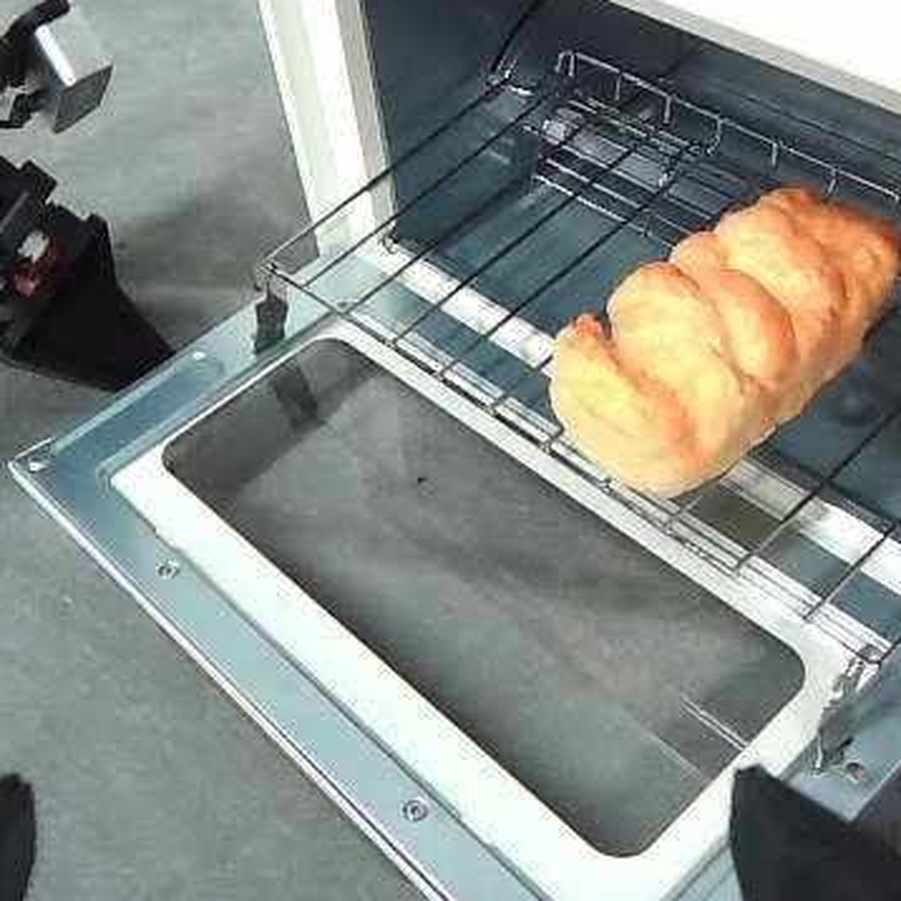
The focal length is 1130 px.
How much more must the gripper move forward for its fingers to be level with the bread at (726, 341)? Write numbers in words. one hundred ninety-eight millimetres
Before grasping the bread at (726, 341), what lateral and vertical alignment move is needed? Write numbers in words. ninety-three millimetres to the right, ten millimetres up
